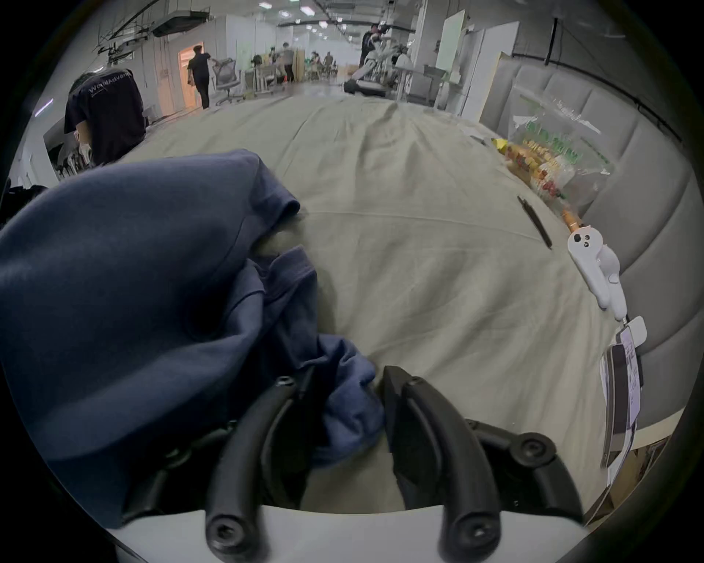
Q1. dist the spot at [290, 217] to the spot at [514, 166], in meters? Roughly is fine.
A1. The 3D distance between the spot at [290, 217] and the spot at [514, 166] comes to 0.50 m.

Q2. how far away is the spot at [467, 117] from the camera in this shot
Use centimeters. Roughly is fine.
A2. The spot at [467, 117] lies at roughly 198 cm from the camera.

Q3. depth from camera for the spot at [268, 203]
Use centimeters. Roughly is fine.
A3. The spot at [268, 203] has a depth from the camera of 16 cm.

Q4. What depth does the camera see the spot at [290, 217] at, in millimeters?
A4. From where the picture was taken, the spot at [290, 217] is about 177 mm away.

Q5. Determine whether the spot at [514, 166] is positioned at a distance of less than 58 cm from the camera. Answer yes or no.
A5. yes

